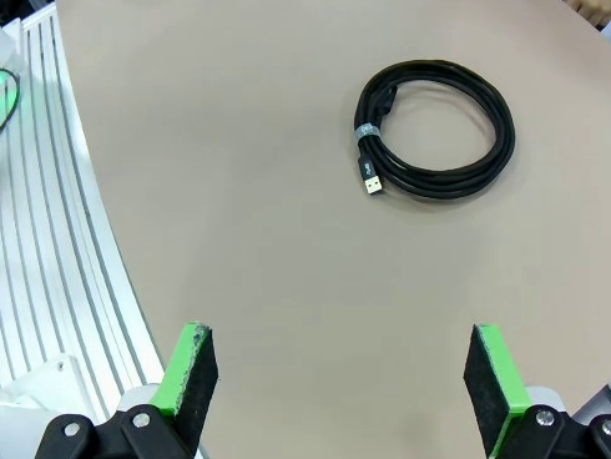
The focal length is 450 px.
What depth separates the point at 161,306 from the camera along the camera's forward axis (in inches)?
13.56

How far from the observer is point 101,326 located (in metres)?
0.493

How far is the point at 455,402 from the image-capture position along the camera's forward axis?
0.293m

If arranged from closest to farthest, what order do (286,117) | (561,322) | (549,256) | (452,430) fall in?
(452,430)
(561,322)
(549,256)
(286,117)

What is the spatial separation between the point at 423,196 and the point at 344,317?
11.7 cm

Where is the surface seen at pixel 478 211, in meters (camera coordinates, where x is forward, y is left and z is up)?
(0.354, -0.142, 0.016)

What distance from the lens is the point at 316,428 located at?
0.969ft

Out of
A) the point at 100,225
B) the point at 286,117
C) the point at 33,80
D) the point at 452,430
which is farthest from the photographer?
the point at 33,80

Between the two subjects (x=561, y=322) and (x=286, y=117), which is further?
(x=286, y=117)

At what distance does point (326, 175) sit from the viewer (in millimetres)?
381

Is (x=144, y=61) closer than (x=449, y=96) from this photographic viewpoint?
No

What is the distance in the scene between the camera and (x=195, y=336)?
13.0 cm

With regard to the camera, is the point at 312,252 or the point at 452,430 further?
the point at 312,252

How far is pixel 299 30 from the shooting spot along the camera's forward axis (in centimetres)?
46.6

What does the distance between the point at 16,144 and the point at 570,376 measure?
2.688 feet

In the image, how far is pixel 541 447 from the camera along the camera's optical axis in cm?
7.9

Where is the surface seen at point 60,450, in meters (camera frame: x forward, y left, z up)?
(0.081, 0.055, -0.048)

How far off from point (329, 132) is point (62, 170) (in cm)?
43.3

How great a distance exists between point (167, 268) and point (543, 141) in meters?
0.356

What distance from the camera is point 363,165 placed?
372 millimetres

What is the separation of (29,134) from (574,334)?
0.798 metres

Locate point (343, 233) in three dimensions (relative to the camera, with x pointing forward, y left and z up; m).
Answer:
(0.357, -0.030, -0.003)

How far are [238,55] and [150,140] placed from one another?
0.436ft
